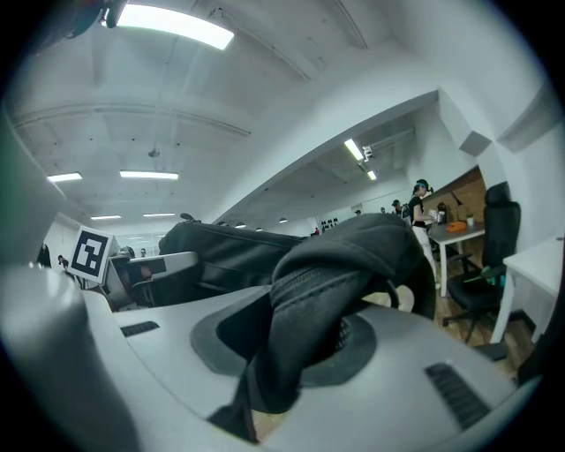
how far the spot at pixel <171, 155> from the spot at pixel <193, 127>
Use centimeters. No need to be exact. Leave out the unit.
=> 109
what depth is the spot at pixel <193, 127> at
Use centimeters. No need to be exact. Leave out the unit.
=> 196
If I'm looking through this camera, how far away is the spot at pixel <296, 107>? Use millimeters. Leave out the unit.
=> 1503
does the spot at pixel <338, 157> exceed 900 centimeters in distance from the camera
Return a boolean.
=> False
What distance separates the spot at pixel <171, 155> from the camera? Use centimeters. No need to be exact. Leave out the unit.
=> 244
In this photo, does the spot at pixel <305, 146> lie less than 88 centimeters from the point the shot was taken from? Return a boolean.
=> False
